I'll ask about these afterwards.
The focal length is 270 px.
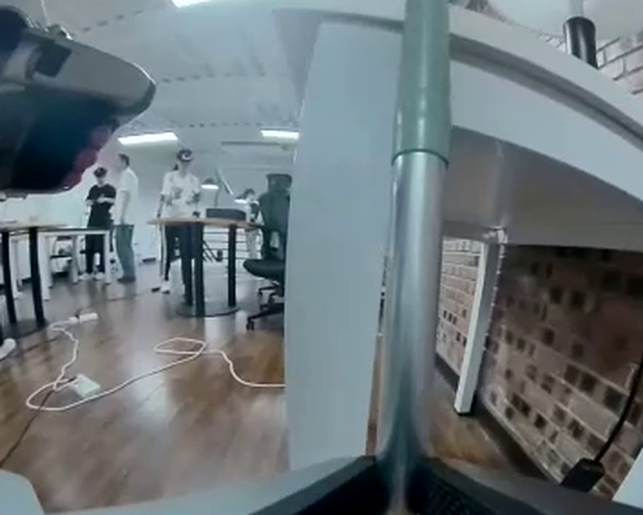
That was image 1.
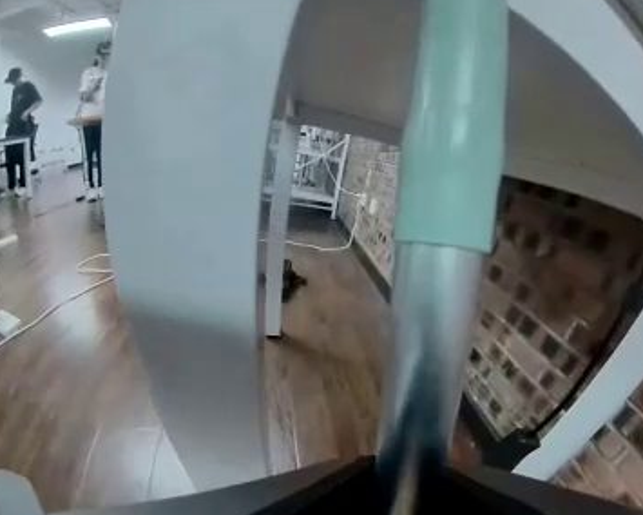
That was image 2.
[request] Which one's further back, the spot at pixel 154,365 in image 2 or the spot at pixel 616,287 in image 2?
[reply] the spot at pixel 616,287 in image 2
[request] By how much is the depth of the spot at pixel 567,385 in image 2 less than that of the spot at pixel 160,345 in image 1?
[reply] 47.4 inches
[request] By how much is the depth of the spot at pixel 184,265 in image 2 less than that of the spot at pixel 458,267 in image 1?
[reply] 44.5 inches
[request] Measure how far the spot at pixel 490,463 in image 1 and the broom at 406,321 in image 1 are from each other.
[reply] approximately 35.1 inches
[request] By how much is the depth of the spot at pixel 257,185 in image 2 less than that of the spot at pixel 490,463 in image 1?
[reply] 18.9 inches
